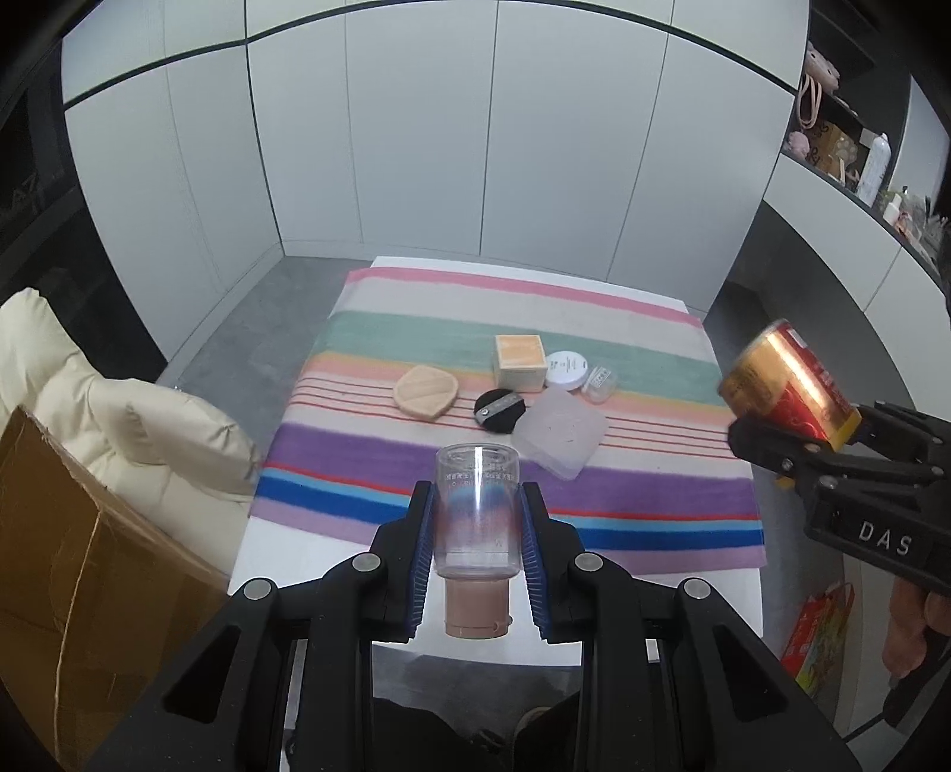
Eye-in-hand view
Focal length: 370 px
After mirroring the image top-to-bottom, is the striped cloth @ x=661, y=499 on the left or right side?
right

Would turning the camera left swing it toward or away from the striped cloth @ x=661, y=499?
away from

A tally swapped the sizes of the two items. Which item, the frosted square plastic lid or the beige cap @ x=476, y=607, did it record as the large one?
the beige cap

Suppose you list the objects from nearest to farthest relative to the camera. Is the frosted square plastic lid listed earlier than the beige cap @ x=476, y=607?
no

